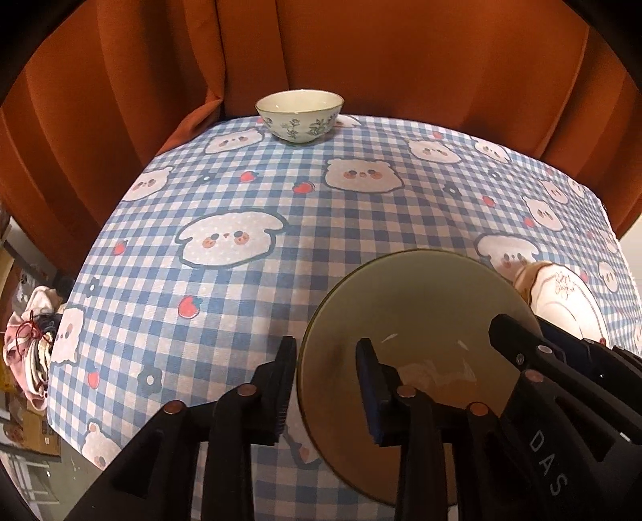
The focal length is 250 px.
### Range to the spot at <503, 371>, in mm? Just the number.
108

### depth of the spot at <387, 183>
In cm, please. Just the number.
28.2

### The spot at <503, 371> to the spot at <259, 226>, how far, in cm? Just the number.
24.1

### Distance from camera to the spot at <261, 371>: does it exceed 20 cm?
no

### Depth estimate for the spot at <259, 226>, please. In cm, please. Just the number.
24.2

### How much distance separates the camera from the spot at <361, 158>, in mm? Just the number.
312

